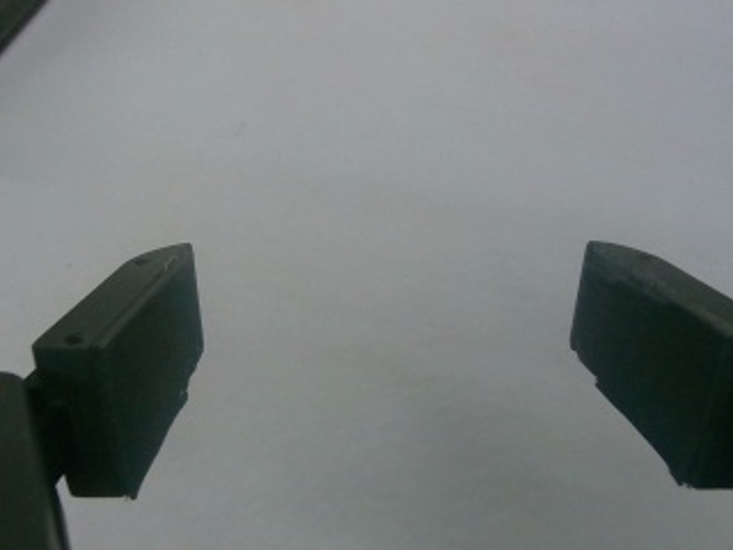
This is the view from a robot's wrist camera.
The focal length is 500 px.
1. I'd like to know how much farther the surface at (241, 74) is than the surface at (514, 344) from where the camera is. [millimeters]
66
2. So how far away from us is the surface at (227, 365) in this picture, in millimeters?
147
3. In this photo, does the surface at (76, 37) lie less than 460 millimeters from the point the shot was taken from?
Yes.
